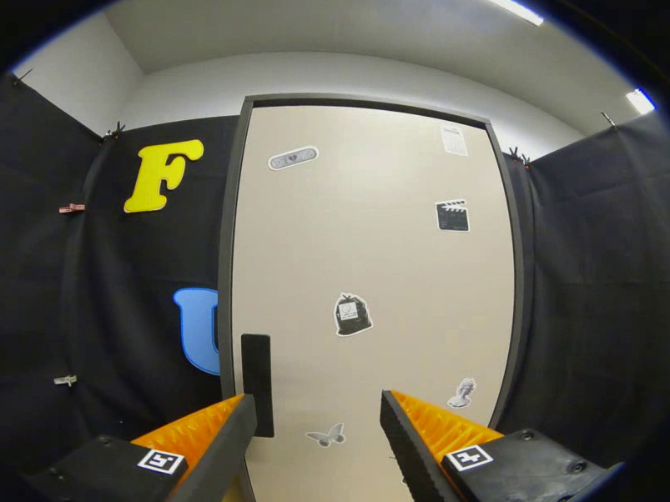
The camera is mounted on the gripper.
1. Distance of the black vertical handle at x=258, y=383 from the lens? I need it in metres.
0.262 metres
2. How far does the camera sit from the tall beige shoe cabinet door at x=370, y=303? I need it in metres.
0.280 metres
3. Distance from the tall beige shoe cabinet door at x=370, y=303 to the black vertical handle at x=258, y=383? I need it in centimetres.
16.2 centimetres
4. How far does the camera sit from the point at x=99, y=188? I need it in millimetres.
705 millimetres
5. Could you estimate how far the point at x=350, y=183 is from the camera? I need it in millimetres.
305 millimetres
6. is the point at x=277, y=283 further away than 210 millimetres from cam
yep
